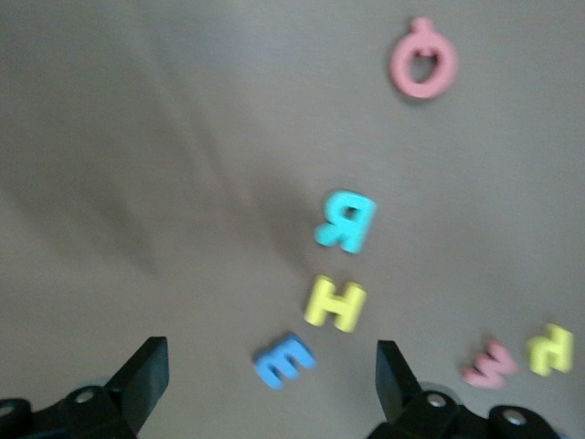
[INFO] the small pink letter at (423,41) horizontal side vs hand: right
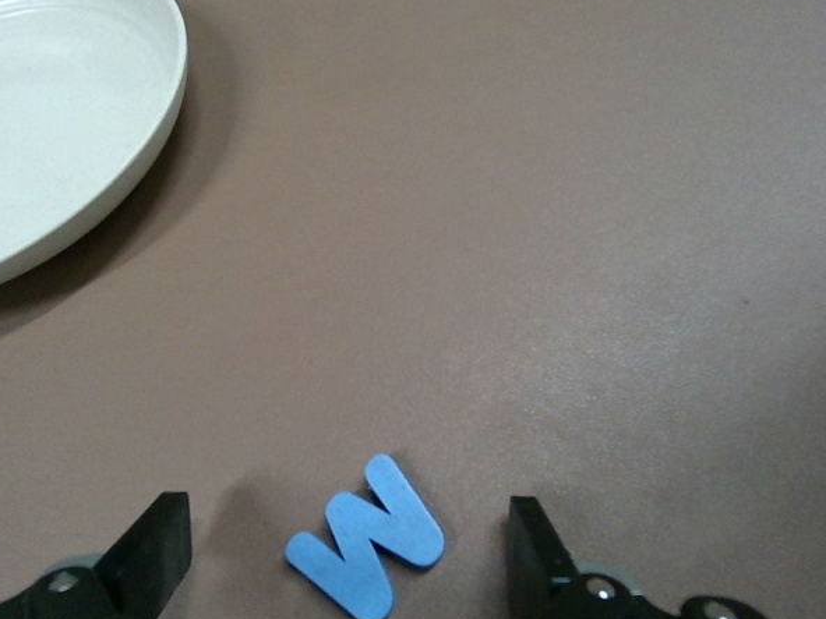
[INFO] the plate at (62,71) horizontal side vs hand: left
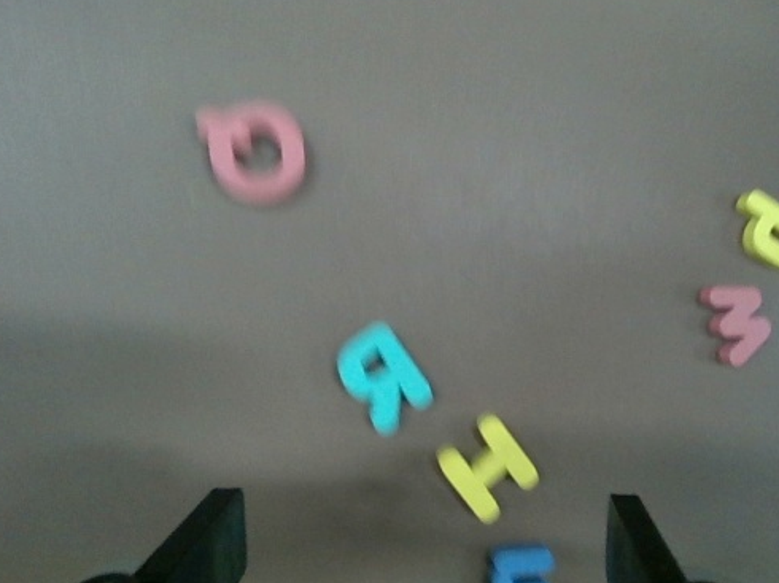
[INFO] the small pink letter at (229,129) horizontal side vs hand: left
